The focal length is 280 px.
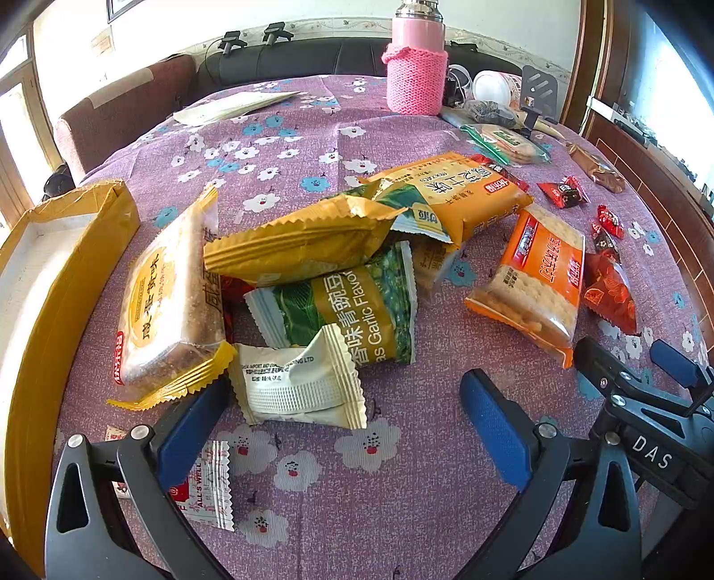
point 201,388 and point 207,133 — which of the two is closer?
point 201,388

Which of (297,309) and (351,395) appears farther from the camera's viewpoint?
(297,309)

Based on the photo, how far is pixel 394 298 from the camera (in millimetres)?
102

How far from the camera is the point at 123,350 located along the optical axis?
0.310 feet

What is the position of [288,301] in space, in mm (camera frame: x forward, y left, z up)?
(104, 21, -3)

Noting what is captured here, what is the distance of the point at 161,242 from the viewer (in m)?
0.115

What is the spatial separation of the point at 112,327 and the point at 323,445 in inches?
5.62

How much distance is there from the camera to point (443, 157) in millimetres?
177

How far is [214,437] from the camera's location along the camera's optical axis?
0.096 metres

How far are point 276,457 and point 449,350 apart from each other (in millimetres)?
90

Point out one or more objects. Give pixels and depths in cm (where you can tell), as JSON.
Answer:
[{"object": "purple flowered tablecloth", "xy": [402, 513], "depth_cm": 7.8}, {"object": "small red-and-white sachet", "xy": [205, 486], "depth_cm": 7.9}, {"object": "white packet", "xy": [299, 384], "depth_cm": 8.1}, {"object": "yellow cardboard box", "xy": [49, 277]}, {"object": "green pea bag", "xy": [353, 308], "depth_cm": 9.9}, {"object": "orange cracker pack", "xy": [536, 277], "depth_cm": 12.2}]

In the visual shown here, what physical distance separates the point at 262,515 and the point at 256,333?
0.272 ft

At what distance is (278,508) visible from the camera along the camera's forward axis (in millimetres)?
80

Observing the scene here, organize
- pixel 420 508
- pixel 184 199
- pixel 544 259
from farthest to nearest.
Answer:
1. pixel 184 199
2. pixel 544 259
3. pixel 420 508

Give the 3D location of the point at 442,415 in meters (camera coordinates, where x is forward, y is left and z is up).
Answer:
(0.102, -0.042, -0.052)

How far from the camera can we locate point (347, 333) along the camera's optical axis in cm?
9.7

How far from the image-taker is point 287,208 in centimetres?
18.1

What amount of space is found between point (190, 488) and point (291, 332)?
8.1cm
